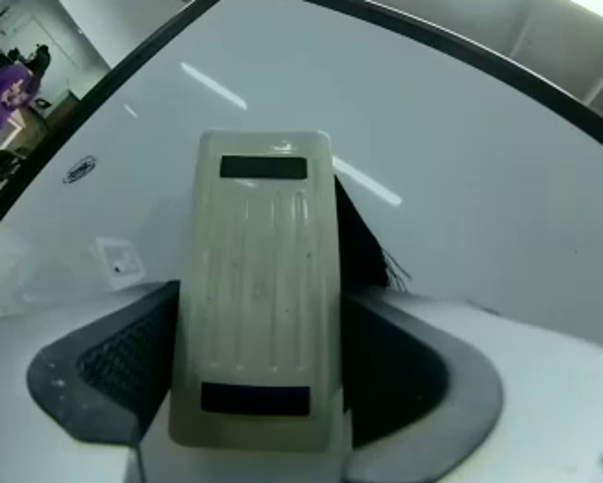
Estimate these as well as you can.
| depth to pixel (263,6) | 16.4 cm. |
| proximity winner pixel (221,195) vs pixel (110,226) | Pixel (221,195). |
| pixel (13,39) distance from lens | 212.6 cm. |
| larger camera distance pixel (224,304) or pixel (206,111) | Pixel (206,111). |
